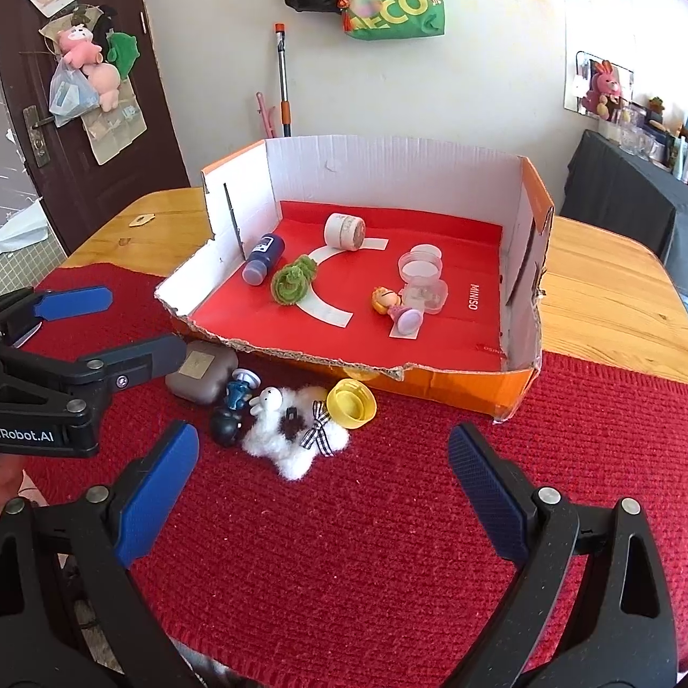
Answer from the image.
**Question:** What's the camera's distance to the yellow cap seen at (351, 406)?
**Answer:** 20.5 centimetres

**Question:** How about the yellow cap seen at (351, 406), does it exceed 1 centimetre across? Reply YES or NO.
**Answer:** YES

